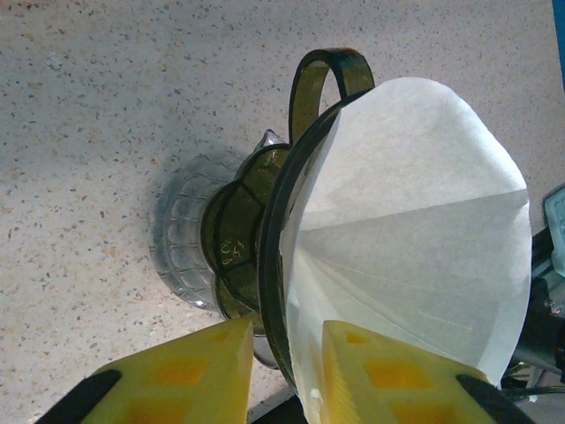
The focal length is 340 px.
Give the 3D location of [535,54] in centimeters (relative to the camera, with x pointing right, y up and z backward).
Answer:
(35.3, 21.9, -47.5)

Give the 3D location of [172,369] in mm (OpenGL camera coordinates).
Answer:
(-22, -32, -69)

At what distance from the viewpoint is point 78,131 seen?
21.0cm

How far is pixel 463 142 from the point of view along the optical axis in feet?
0.367

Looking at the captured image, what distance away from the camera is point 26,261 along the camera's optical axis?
0.647 feet

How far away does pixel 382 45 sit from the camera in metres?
0.334

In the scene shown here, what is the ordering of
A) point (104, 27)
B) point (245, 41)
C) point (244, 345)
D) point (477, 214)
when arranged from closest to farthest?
point (244, 345), point (477, 214), point (104, 27), point (245, 41)

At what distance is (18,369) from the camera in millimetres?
196

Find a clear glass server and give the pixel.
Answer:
[181,239]

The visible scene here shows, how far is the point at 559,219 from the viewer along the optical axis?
0.478m

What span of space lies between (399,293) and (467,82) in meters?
0.385

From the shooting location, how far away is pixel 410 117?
98 mm

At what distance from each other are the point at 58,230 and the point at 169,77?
123mm

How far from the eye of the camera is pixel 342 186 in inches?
3.88

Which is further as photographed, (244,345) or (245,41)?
(245,41)

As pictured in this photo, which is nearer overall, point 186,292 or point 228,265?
point 228,265
